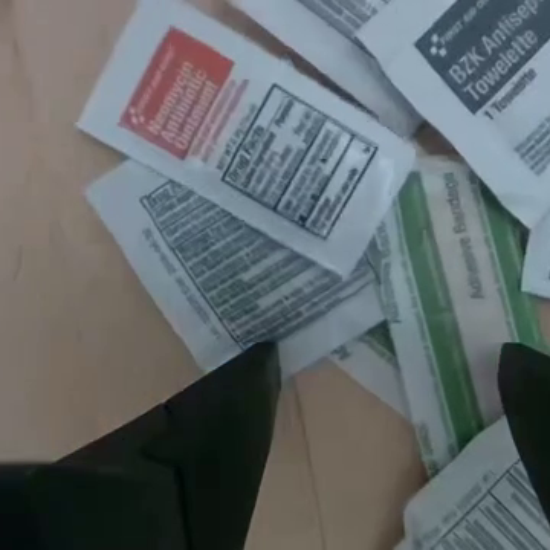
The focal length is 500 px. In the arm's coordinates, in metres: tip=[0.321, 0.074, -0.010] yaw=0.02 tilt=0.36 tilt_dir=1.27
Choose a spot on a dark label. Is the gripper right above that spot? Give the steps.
Dark label: pixel (486, 37)
Where the gripper would land: (388, 358)
Offset right in the image ≈ 0.021 m
Offset up in the image ≈ 0.071 m
Image right, in the arm's axes = (cos(yaw), sin(yaw)) = (cos(0.02), sin(0.02)) = (1.000, 0.020)
Image up, in the arm's axes = (-sin(yaw), cos(yaw)) = (-0.020, 1.000)
Move = offset right * image right + offset up * image up = 0.021 * (1.000, 0.020) + 0.071 * (-0.020, 1.000) = (0.020, 0.071) m
New position = tip + move = (0.321, 0.074) + (0.020, 0.071) = (0.341, 0.145) m
Length of the move = sqrt(0.020^2 + 0.071^2) = 0.074 m
Lined up (within 0.02 m)? 0.074 >= 0.02, so no
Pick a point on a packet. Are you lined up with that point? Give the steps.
Packet: pixel (205, 107)
Where the gripper would land: (388, 358)
Offset right in the image ≈ -0.040 m
Offset up in the image ≈ 0.054 m
Image right, in the arm's axes = (cos(yaw), sin(yaw)) = (cos(0.02), sin(0.02)) = (1.000, 0.020)
Image up, in the arm's axes = (-sin(yaw), cos(yaw)) = (-0.020, 1.000)
Move = offset right * image right + offset up * image up = -0.040 * (1.000, 0.020) + 0.054 * (-0.020, 1.000) = (-0.041, 0.053) m
New position = tip + move = (0.321, 0.074) + (-0.041, 0.053) = (0.280, 0.127) m
Length of the move = sqrt((-0.041)^2 + 0.053^2) = 0.067 m
Lined up (within 0.02 m)? 0.067 >= 0.02, so no
